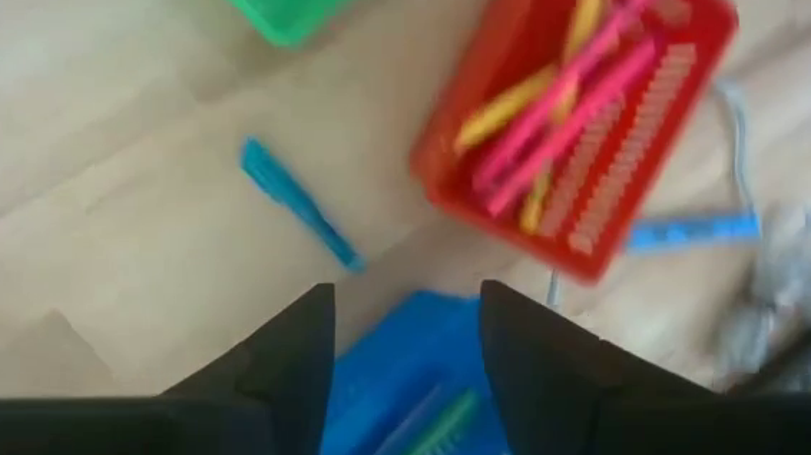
Input: Is the loose light blue marker seen at <290, 193> on the left or right of the gripper as seen in the photo? Reply in plain English.
Output: Confirmed: left.
Input: Is the gripper going to be short of the loose light blue marker seen at <290, 193> even after moving 0.3m in the direction it points? Return a boolean.
Output: false
